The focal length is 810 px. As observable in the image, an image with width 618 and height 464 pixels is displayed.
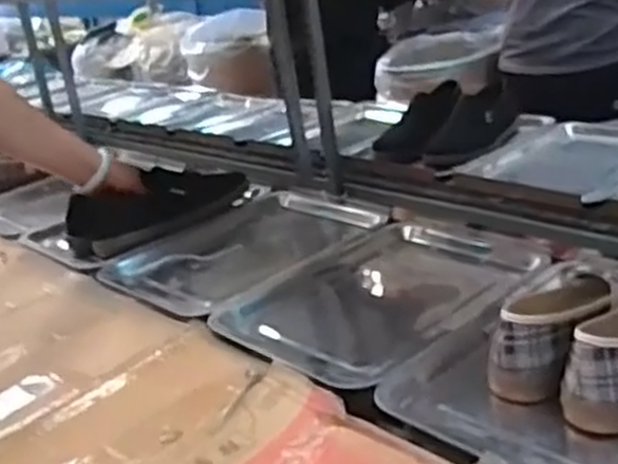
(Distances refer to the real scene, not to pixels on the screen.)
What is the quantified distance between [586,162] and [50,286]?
2.964ft

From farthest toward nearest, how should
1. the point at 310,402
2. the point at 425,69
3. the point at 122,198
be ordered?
the point at 425,69, the point at 122,198, the point at 310,402

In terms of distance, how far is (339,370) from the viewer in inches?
32.63

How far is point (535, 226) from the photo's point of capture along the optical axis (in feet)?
3.96

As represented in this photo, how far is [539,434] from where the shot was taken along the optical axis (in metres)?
0.75

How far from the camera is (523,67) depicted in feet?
7.38

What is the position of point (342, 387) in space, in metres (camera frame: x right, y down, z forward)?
(0.034, 0.150, 0.795)

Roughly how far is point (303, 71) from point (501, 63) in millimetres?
1014

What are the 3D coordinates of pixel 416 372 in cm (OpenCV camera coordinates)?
(10.9, 14.1, 82.3)

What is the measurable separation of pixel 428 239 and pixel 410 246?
0.03 m

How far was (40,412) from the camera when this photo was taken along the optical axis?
35.07 inches

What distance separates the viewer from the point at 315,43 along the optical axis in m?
1.40

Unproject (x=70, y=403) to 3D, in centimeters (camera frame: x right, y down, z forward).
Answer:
(-25.3, 18.1, 89.3)

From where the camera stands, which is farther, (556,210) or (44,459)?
(556,210)

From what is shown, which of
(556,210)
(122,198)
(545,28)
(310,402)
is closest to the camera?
(310,402)

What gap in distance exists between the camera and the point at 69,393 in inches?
35.75

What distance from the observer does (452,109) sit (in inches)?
61.88

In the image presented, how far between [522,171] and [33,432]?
891mm

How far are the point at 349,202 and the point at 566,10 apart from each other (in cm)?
109.0

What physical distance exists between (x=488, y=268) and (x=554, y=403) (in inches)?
12.55

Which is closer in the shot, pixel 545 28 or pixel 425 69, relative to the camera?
pixel 545 28

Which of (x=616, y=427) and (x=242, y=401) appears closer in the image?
(x=616, y=427)

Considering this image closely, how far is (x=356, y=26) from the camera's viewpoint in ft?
9.39
